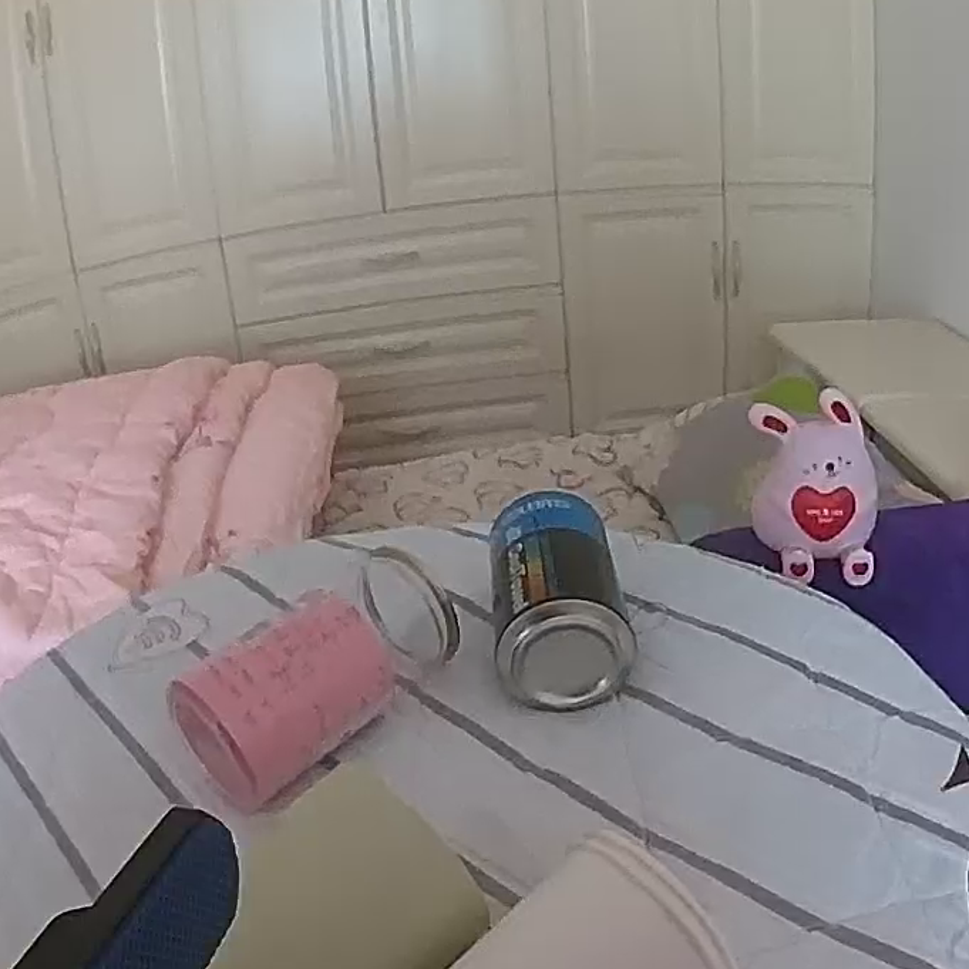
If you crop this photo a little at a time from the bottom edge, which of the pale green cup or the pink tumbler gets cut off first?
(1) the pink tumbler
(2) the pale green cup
2
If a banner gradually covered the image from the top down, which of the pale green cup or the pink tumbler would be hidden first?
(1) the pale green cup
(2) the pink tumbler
2
